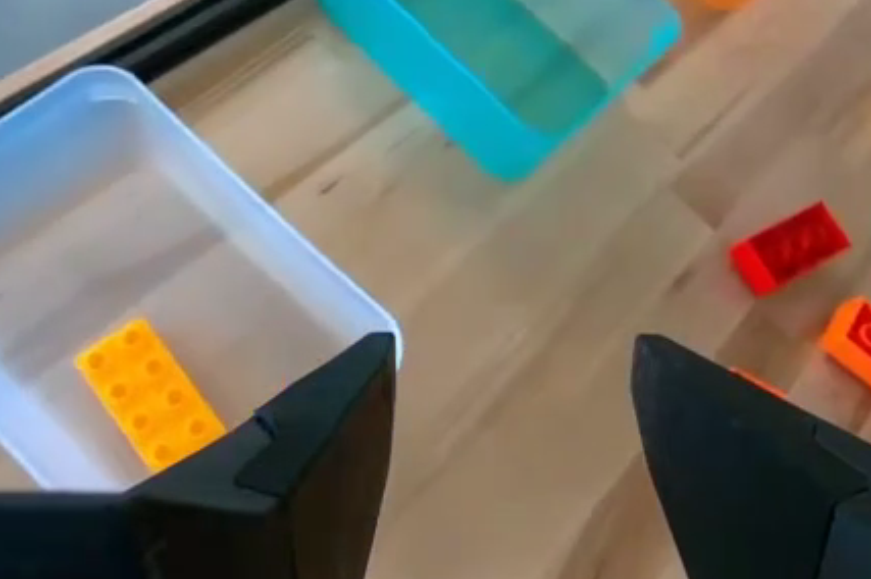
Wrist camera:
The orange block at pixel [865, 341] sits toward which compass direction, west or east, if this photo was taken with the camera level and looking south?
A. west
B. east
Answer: A
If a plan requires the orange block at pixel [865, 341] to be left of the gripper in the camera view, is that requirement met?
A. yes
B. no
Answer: B
